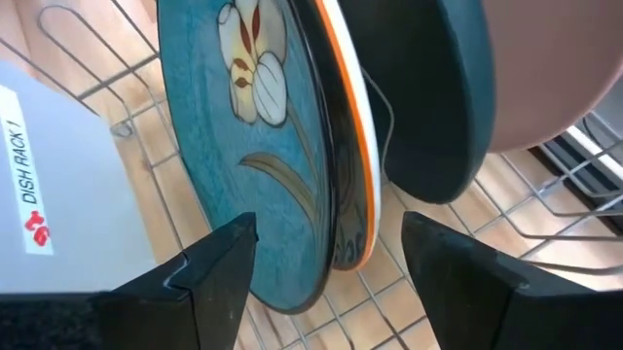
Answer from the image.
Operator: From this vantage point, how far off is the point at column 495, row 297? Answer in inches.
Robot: About 2.5 inches.
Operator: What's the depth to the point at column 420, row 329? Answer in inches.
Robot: About 8.5 inches.
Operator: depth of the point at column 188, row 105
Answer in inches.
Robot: About 9.0 inches.
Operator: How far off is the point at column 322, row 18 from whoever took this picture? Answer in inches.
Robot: About 3.2 inches.
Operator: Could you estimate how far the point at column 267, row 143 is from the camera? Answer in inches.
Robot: About 6.4 inches.
